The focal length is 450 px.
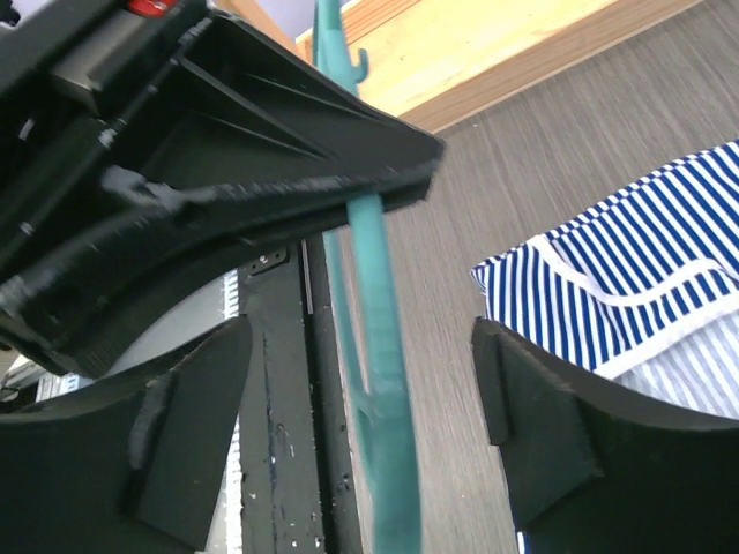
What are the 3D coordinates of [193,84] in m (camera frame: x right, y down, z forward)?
(-0.049, -0.053, 0.124)

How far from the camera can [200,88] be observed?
0.410 feet

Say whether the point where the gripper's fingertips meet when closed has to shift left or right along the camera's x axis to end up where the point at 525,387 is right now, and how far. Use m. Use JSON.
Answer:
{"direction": "right", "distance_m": 0.040}

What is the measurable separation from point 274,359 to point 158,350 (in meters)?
0.229

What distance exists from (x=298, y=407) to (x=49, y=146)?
1.431 feet

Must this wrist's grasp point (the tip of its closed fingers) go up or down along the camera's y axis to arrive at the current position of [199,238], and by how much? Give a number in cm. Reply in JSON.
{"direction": "up", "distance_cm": 2.8}

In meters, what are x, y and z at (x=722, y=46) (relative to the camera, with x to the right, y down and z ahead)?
(0.311, -0.204, 0.397)

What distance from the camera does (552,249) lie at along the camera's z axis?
15.26 inches

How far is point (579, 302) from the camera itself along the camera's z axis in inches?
14.39

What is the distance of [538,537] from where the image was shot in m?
0.099

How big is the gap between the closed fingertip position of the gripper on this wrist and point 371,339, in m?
0.021

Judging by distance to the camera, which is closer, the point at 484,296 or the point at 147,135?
the point at 147,135

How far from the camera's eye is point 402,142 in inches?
5.57

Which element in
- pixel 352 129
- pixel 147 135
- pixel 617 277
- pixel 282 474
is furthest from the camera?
pixel 282 474

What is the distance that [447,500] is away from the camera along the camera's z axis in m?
0.393

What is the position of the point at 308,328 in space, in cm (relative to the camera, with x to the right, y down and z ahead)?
(-7.4, 6.2, 54.1)

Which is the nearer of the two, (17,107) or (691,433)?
(691,433)

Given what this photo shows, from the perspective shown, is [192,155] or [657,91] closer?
[192,155]

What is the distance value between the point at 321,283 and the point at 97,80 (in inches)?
17.99

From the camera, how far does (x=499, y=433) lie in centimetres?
12.8

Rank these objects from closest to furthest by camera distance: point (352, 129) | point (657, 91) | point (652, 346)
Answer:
point (352, 129), point (652, 346), point (657, 91)

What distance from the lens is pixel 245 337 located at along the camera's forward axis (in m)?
0.145

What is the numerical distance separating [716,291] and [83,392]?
38.3cm

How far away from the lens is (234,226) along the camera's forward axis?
120 mm

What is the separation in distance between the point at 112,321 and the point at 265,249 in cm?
4.5

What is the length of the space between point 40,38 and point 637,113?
461 mm

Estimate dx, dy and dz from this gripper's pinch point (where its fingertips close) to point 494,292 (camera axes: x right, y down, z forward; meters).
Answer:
(0.108, -0.004, 0.235)
